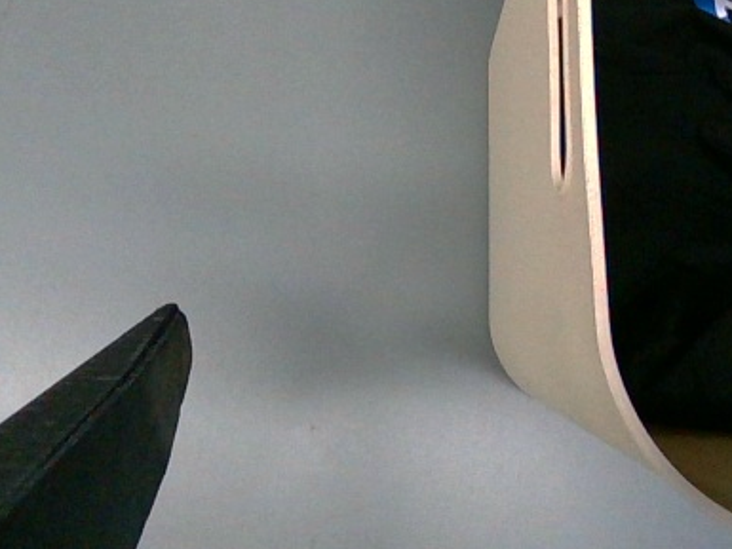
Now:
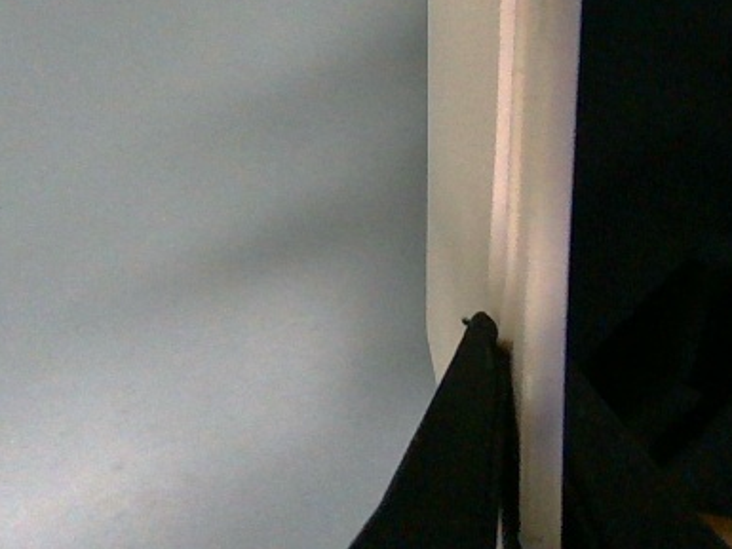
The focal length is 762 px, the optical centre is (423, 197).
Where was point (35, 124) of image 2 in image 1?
[176, 178]
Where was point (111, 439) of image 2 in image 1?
[226, 417]
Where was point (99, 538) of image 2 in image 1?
[215, 494]
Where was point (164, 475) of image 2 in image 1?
[267, 446]
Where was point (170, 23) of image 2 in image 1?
[279, 107]
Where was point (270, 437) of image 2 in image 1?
[349, 418]
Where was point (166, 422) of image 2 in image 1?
[269, 405]
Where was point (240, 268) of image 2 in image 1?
[328, 289]
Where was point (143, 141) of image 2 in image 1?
[257, 192]
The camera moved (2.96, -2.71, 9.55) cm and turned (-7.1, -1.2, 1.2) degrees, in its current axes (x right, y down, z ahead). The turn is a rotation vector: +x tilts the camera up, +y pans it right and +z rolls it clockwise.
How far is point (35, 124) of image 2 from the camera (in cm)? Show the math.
Same point in image 1: (176, 178)
Lens distortion: small
With the camera's turn undone = (176, 178) rotated by (7.1, 1.2, -1.2) degrees = (190, 88)
Parallax in x = 190 − 35 = 155 px
Pixels from centre = 190 − 423 = -233 px
Depth = (focal length × move right − pixels from centre × move ahead) / parallax = (762 × 2.96 − (-233) × 9.55) / 155 = (2255.52 − (-2225.15)) / 155 = 4480.67 / 155 = 28.9 cm
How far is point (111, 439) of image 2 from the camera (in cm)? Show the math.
Same point in image 1: (226, 417)
Lens distortion: small
With the camera's turn undone = (226, 417) rotated by (7.1, 1.2, -1.2) degrees = (252, 321)
Parallax in x = 252 − 111 = 141 px
Pixels from centre = 252 − 423 = -171 px
Depth = (focal length × move right − pixels from centre × move ahead) / parallax = (762 × 2.96 − (-171) × 9.55) / 141 = (2255.52 − (-1633.05)) / 141 = 3888.57 / 141 = 27.6 cm
